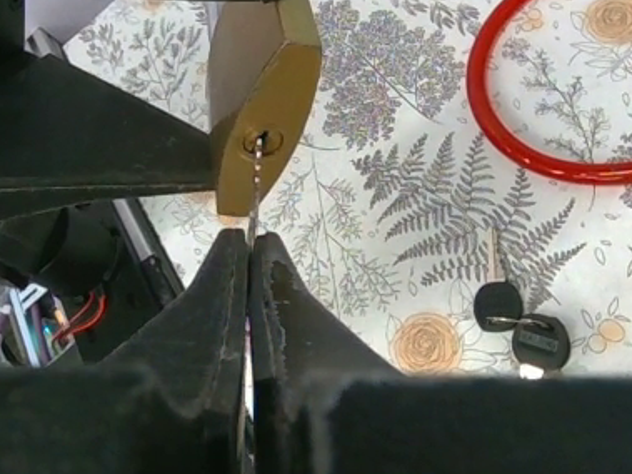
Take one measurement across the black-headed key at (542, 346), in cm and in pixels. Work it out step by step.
Actual size ≈ 2.8 cm
Endpoints: (512, 346), (569, 346)
Size in the image = 569 - 512 = 57 px
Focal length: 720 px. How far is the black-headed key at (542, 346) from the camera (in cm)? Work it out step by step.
Depth = focal length × actual size / size in the image = 720 × 2.8 / 57 = 35.4 cm
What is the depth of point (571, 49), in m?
0.455
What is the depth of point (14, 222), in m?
0.462
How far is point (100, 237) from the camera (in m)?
0.538
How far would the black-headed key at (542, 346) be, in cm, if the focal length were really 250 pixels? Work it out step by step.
Depth = focal length × actual size / size in the image = 250 × 2.8 / 57 = 12.3 cm
